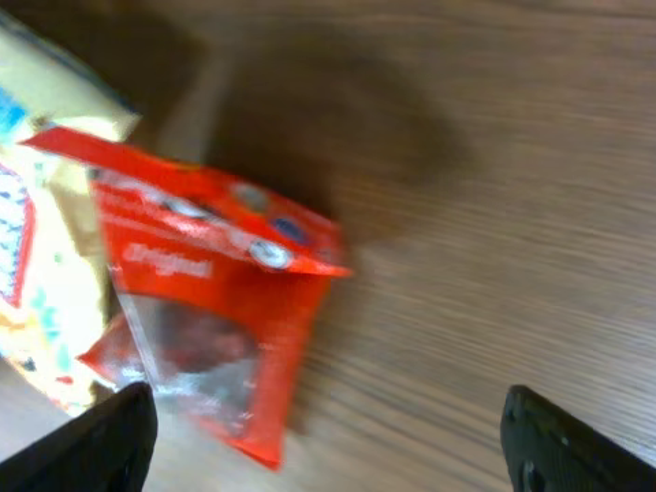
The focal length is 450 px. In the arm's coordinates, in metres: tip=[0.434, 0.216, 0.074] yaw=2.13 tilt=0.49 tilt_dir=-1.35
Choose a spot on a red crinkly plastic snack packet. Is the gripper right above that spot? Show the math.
Red crinkly plastic snack packet: pixel (223, 253)
Spot straight below the gripper: (424, 287)
Error right in the picture ≈ -0.071 m
Error up in the picture ≈ 0.010 m
Picture right, in the arm's axes = (cos(yaw), sin(yaw)) = (cos(2.13), sin(2.13)) = (-0.531, 0.848)
Picture up, in the arm's axes = (-sin(yaw), cos(yaw)) = (-0.848, -0.531)
Move = error right × picture right + error up × picture up = -0.071 × (-0.531, 0.848) + 0.010 × (-0.848, -0.531) = (0.029, -0.066) m
Target = tip + move = (0.434, 0.216) + (0.029, -0.066) = (0.463, 0.150) m
Distance to move = √(0.029² + (-0.066)²) = 0.072 m
Lined up (within 0.02 m)? 0.072 ≥ 0.02, so no
